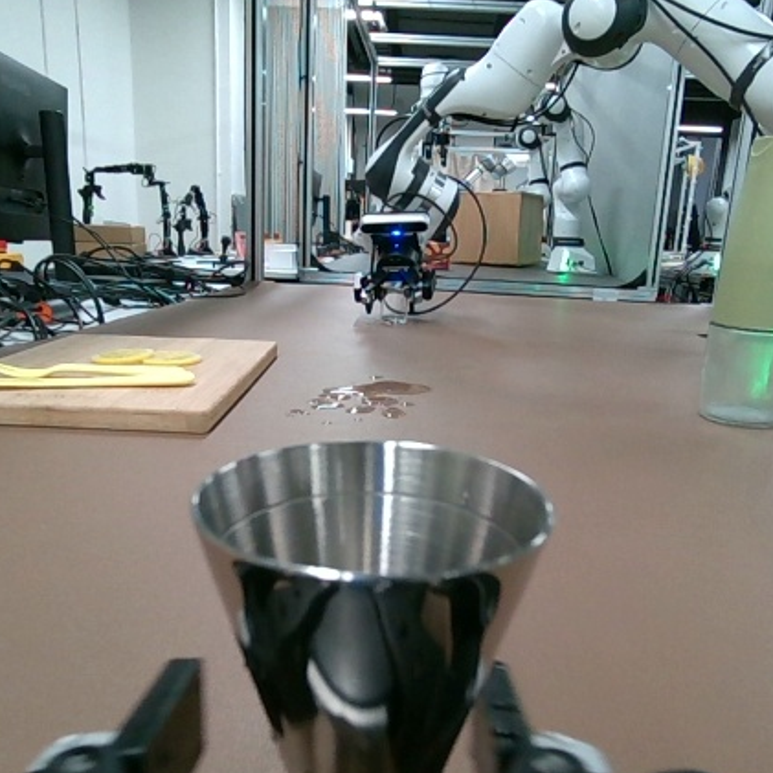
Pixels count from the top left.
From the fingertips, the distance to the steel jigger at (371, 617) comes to 3.7 inches.
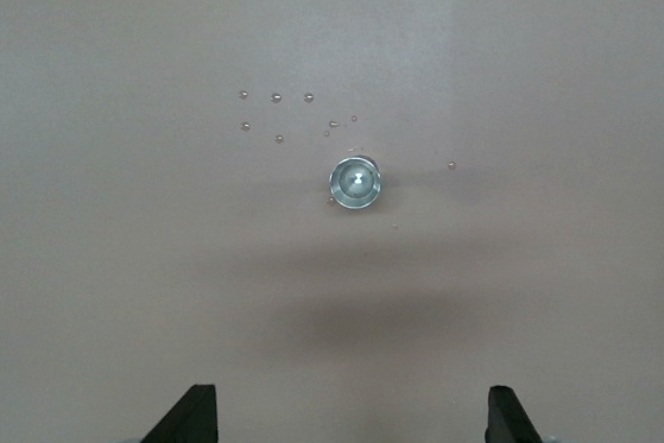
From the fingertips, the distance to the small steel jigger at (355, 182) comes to 11.4 inches.
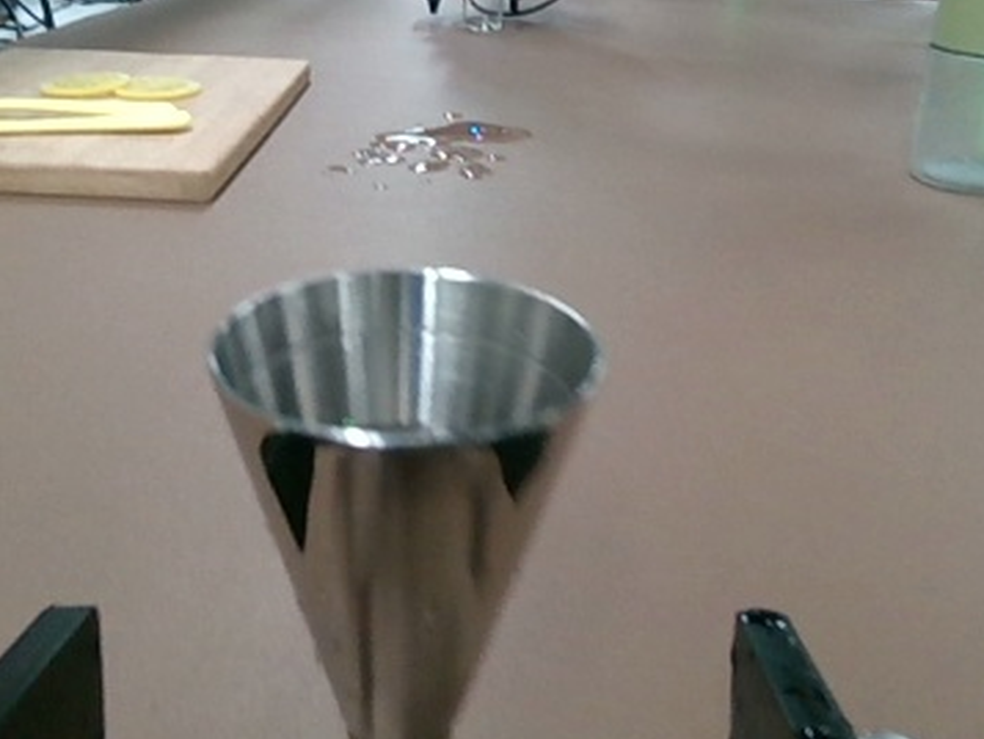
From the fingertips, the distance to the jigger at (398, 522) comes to 2.3 inches.
